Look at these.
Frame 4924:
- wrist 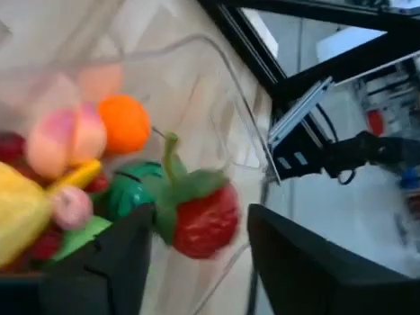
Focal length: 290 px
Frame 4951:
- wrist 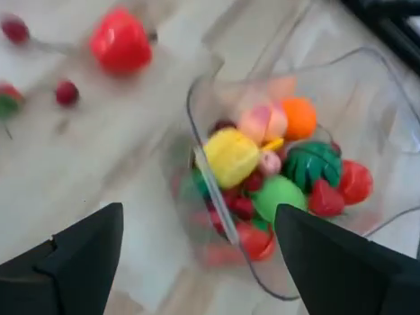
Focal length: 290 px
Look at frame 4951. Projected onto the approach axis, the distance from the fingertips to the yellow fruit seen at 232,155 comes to 0.143 m.
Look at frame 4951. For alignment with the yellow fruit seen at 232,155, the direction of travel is right.
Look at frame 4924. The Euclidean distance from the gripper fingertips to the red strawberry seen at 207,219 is 0.008 m.
